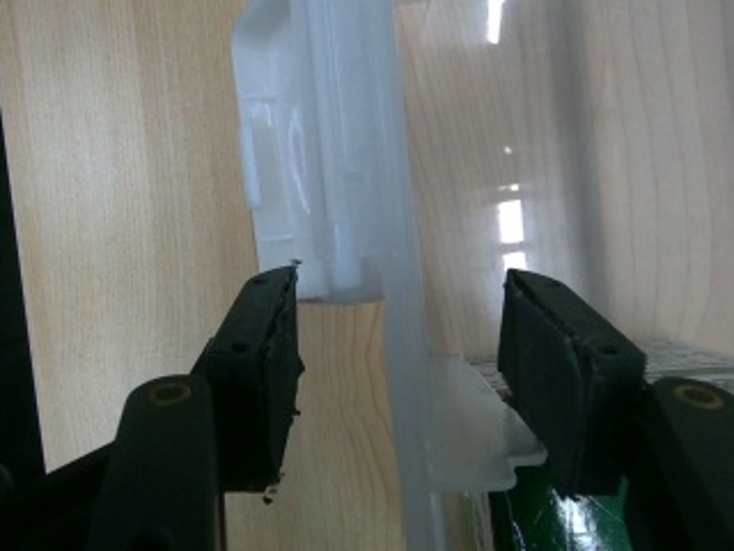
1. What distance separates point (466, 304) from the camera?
about 16.8 cm
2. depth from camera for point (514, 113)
about 16.6 cm
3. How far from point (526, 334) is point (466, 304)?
about 7.6 cm
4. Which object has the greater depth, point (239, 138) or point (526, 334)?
point (239, 138)
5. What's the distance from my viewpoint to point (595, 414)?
about 7.1 cm
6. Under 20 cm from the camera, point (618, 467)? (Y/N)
Y
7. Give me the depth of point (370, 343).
about 17.0 cm
